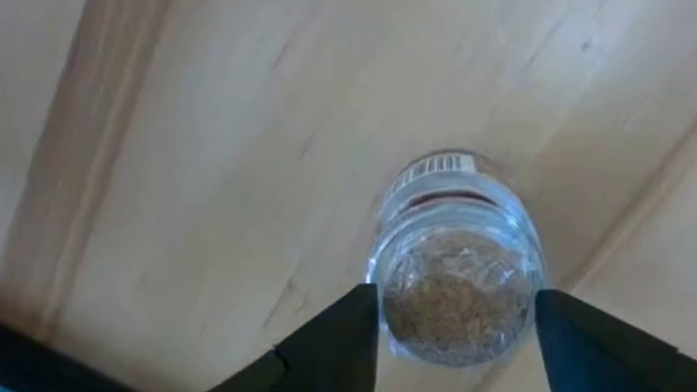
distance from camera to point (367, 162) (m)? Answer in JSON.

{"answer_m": 0.151}

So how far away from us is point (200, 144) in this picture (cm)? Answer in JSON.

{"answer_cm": 15.9}

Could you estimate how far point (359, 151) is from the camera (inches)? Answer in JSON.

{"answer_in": 5.9}

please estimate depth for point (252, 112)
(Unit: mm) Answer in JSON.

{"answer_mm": 153}

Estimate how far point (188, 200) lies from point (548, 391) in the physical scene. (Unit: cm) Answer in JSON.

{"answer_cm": 13.4}

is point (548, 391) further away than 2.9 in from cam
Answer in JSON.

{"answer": true}

